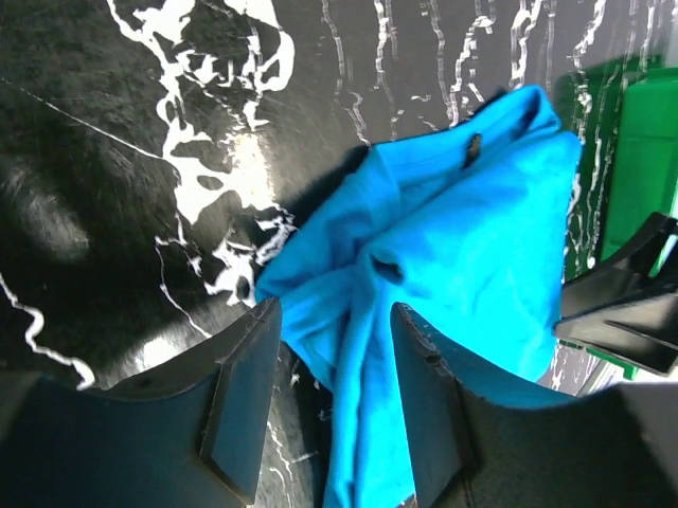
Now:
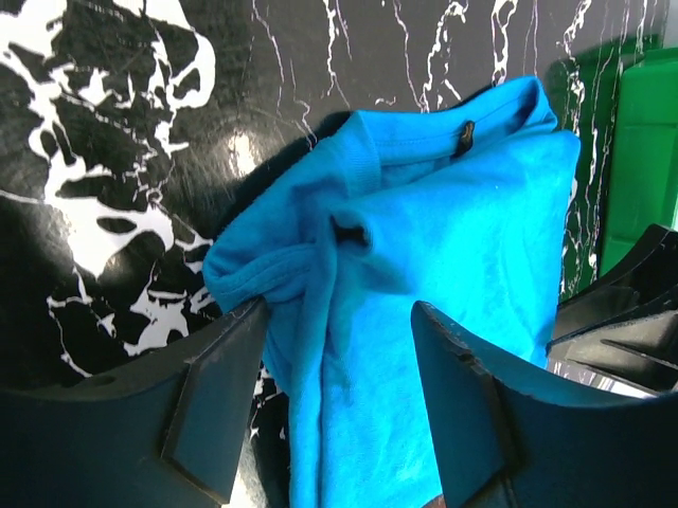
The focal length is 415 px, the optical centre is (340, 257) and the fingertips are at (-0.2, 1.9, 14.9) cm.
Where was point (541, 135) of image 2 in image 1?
[544, 140]
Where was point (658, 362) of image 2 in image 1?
[659, 343]
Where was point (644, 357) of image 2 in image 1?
[646, 337]
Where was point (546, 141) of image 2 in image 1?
[548, 146]
